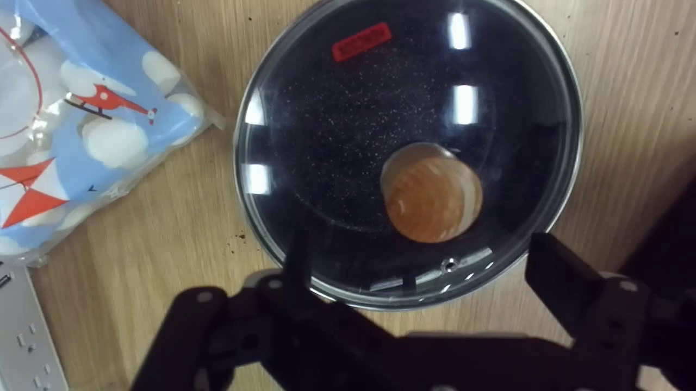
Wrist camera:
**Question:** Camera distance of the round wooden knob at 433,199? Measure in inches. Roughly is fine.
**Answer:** 6

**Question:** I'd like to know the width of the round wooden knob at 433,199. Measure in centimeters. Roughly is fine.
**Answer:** 4

